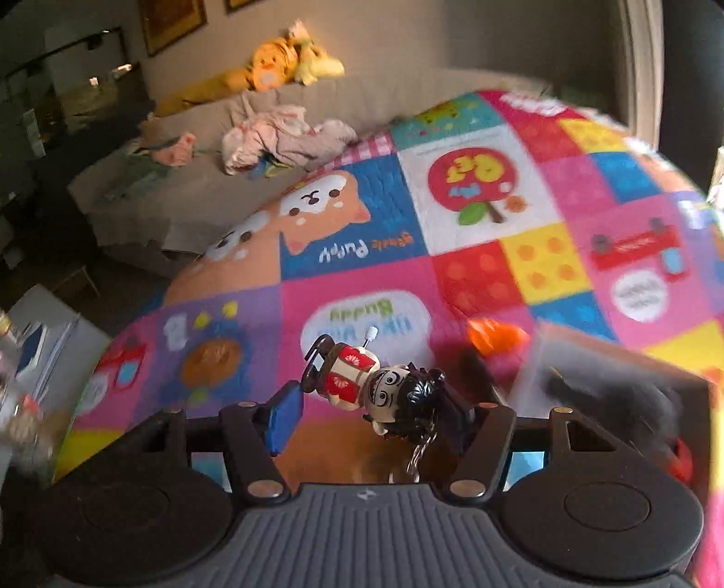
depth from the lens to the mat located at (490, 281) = 0.396 m
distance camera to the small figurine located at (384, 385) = 0.126 m
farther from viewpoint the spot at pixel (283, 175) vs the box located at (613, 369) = The spot at pixel (283, 175)
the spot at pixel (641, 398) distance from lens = 0.184 m
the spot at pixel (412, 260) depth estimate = 0.430 m
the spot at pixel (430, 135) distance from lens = 0.510 m
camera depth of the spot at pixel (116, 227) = 1.336 m
